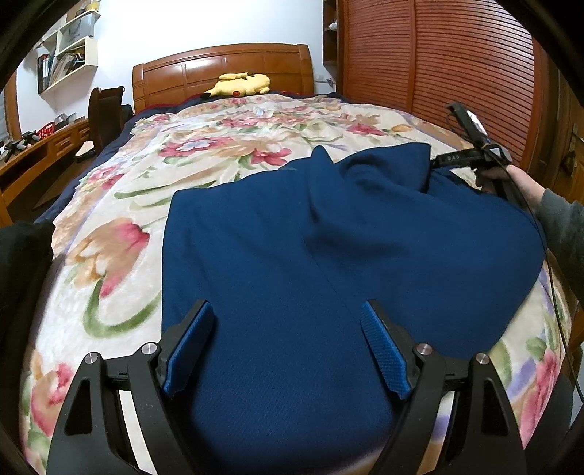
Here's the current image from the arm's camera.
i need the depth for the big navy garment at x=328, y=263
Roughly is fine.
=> Roughly 168 millimeters.
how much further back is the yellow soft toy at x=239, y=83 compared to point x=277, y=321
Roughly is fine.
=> My estimate is 1079 millimeters.
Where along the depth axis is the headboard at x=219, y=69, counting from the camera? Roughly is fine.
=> About 1229 millimeters from the camera.
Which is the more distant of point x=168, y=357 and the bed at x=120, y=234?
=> The bed at x=120, y=234 is farther.
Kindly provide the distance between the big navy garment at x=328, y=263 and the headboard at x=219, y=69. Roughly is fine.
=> My estimate is 1762 millimeters.
